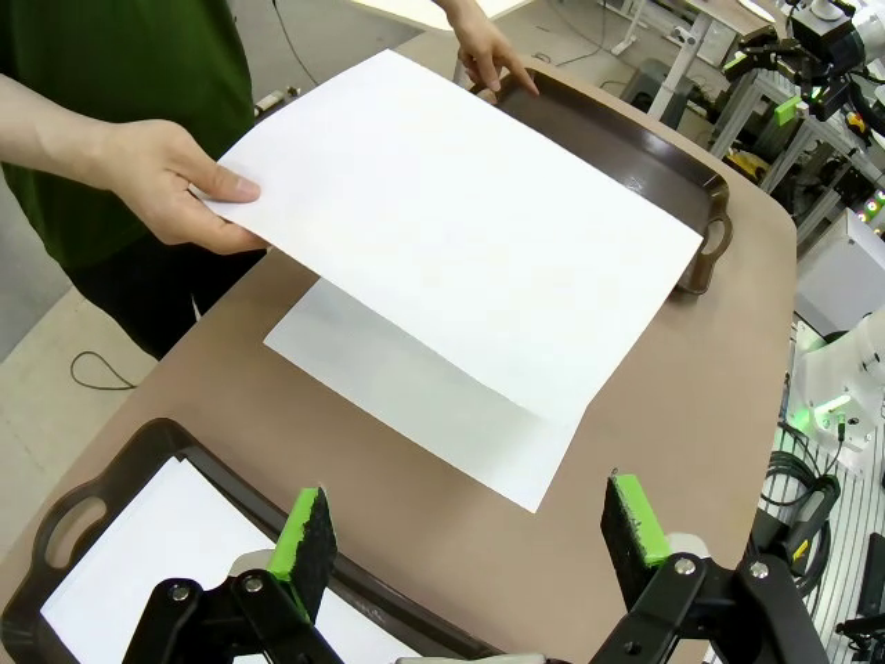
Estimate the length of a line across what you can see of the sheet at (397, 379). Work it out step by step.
Actual size ≈ 29.4 cm
Opposite edges: (284, 319), (557, 465)
Apparent size = sqrt((557 - 284)^2 + (465 - 319)^2) = 310 px
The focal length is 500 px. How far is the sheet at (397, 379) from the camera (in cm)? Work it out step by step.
Distance = focal length * actual size / apparent size = 500 * 29.4 / 310 = 47.4 cm
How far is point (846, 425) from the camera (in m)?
0.655
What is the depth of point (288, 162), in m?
0.325
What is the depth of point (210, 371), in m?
0.431
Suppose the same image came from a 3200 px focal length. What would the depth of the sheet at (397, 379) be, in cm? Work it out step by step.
Distance = focal length * actual size / apparent size = 3200 * 29.4 / 310 = 303.5 cm
